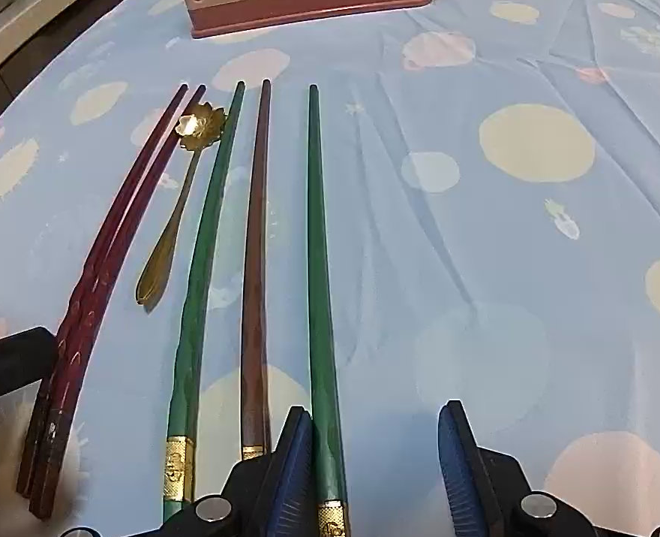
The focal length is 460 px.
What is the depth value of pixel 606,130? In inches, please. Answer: Around 7.0 in.
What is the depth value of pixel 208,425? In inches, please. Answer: Around 5.2 in.
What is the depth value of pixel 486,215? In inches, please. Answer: Around 6.3 in.
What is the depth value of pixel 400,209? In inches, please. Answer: Around 6.7 in.
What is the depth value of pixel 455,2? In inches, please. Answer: Around 11.1 in.
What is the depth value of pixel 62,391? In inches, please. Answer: Around 5.9 in.
